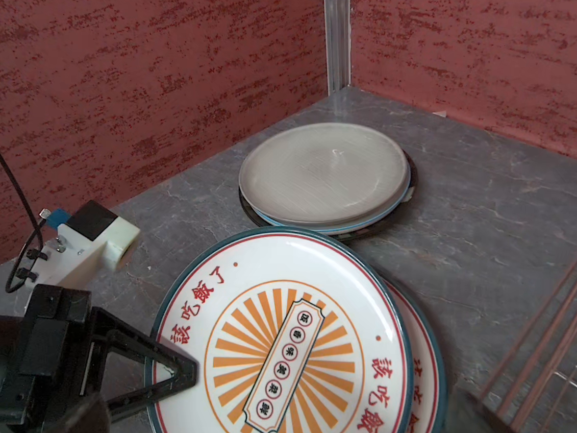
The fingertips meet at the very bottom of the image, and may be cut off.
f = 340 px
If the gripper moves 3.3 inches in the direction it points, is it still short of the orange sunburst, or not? Yep
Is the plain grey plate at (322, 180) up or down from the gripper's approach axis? Down
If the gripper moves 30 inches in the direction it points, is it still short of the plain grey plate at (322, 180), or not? Nope
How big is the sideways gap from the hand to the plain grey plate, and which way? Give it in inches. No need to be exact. 3 inches to the right
